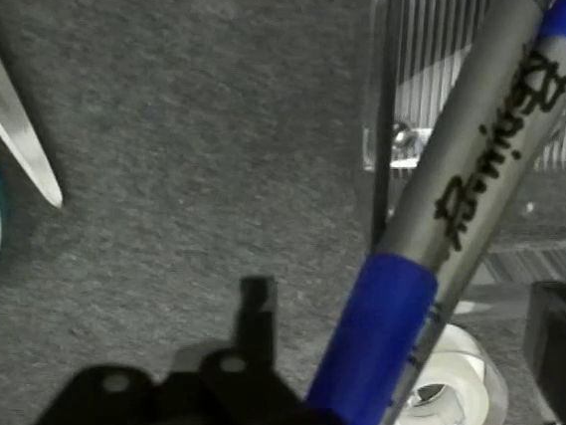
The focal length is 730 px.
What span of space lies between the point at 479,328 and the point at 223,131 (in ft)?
0.42

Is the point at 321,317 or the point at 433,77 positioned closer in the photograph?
the point at 433,77

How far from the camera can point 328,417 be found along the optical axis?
0.10 metres

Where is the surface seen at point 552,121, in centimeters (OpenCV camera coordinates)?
(6.7, -2.2, 18.2)

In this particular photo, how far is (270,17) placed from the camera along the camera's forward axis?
0.22 m

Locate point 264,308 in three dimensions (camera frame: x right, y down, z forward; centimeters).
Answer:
(-0.4, 1.9, 14.5)

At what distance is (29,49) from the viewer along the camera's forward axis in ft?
0.72

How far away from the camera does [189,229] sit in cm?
25.0

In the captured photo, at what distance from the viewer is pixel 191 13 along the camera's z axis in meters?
0.22

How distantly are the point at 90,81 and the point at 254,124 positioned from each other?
0.05 m

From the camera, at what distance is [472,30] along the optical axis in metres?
0.23

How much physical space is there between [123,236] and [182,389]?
0.13 m

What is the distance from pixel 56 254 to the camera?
249 mm

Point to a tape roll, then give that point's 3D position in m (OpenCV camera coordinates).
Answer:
[443, 406], at (0.061, 0.074, 0.275)

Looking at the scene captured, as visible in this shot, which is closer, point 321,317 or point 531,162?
point 531,162

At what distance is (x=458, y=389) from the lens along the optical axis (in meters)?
0.27

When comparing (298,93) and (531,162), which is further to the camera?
(298,93)

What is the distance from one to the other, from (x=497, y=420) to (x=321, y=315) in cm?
8.0
